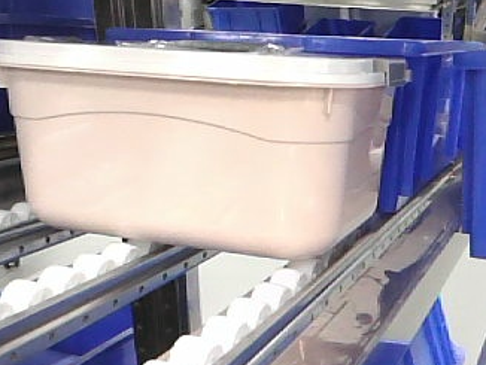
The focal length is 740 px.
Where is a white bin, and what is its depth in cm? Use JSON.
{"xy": [246, 152], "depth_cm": 53.0}
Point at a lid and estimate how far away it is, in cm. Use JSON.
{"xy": [143, 60], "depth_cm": 52.0}
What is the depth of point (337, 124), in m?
0.52
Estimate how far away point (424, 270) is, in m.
0.50
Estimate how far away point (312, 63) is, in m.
0.50
